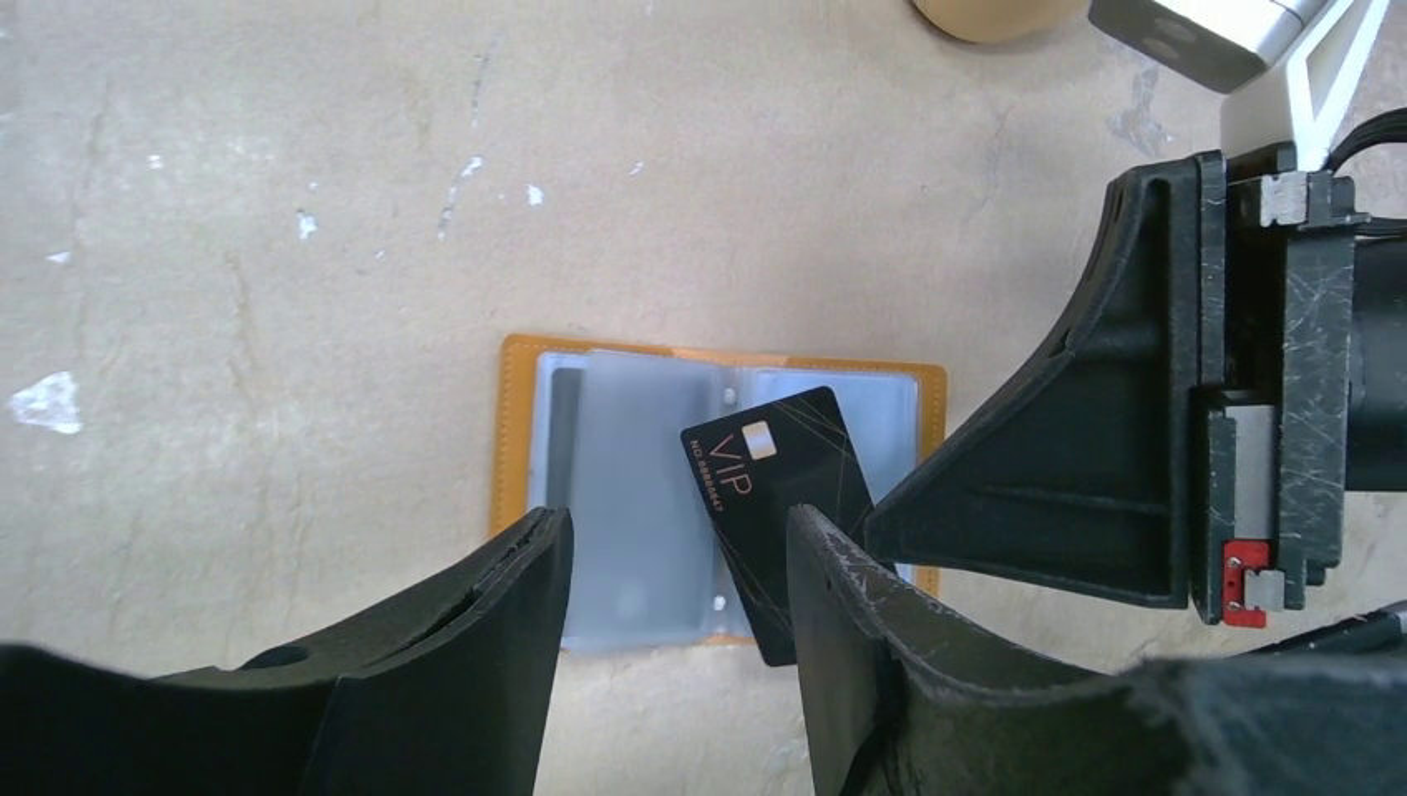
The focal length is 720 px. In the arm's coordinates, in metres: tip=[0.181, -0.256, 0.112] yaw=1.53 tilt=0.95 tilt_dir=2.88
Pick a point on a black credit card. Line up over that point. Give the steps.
Black credit card: pixel (774, 463)
Where the gripper would land: (608, 502)
Gap right in the picture ≈ 0.047 m
Gap up in the picture ≈ 0.013 m
Picture right, in the arm's axes = (cos(yaw), sin(yaw)) = (cos(1.53), sin(1.53)) = (0.041, 0.999)
Picture up, in the arm's axes = (-sin(yaw), cos(yaw)) = (-0.999, 0.041)
Move = gap right * picture right + gap up * picture up = 0.047 * (0.041, 0.999) + 0.013 * (-0.999, 0.041) = (-0.011, 0.047) m
Target = tip + move = (0.181, -0.256) + (-0.011, 0.047) = (0.170, -0.209) m
Distance to move = sqrt((-0.011)^2 + 0.047^2) = 0.048 m
Lined up to begin with (within 0.02 m)? 0.048 >= 0.02, so no
